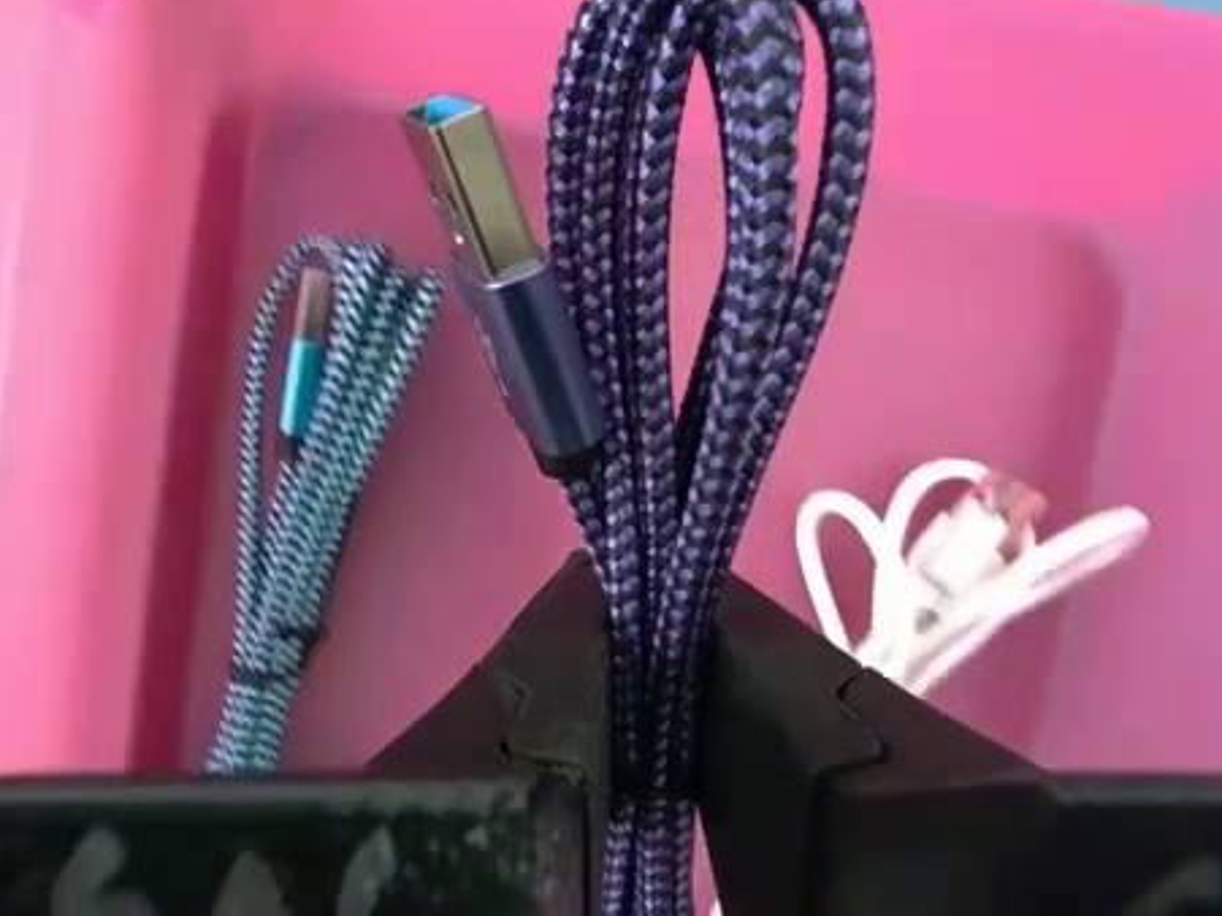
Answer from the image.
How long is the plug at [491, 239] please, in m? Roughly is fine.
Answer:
0.04 metres
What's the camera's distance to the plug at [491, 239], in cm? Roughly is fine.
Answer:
8 centimetres
